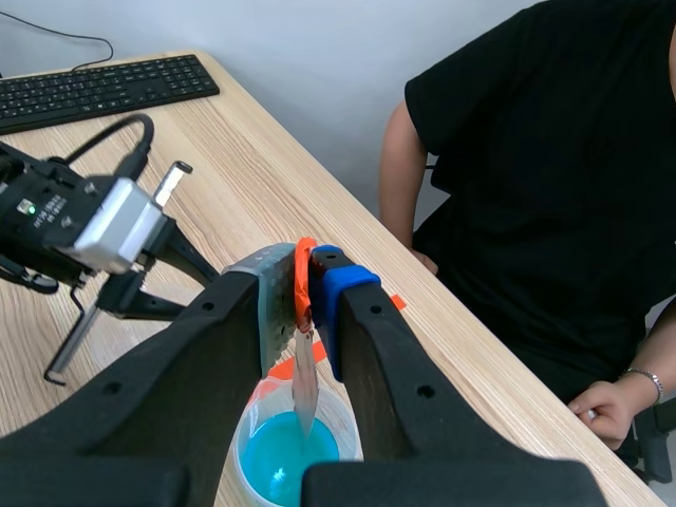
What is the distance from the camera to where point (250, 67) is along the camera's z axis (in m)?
0.815

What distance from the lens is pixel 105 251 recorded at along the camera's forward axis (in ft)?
0.702

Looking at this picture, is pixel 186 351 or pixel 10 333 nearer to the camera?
pixel 186 351

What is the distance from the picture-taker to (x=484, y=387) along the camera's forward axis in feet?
1.486

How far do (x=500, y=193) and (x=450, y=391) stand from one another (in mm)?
606

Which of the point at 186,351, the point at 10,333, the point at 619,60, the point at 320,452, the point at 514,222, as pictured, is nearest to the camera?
the point at 186,351

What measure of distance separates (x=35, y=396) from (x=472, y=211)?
60.4cm

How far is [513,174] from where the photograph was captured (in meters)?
0.598

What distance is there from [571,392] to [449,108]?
48.6 cm

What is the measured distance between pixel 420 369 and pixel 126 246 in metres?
0.200

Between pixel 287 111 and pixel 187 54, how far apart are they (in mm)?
219

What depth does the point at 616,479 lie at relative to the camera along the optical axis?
411 millimetres

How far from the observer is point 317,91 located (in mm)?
846

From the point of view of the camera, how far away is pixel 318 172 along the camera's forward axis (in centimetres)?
63.4

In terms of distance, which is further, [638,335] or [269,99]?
[269,99]

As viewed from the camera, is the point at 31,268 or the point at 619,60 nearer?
the point at 31,268

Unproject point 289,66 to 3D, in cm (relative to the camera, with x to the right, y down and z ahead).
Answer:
(-10.7, -36.5, 80.9)

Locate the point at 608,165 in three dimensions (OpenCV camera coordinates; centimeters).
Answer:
(33.8, -11.0, 52.3)

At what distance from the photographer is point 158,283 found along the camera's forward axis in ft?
1.534

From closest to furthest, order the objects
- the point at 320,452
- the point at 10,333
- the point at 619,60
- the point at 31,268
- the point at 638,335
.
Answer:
1. the point at 31,268
2. the point at 320,452
3. the point at 10,333
4. the point at 619,60
5. the point at 638,335

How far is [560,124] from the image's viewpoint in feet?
1.780

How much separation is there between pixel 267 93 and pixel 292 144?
0.251 metres

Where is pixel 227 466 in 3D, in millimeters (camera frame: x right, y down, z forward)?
(-104, 191, 365)
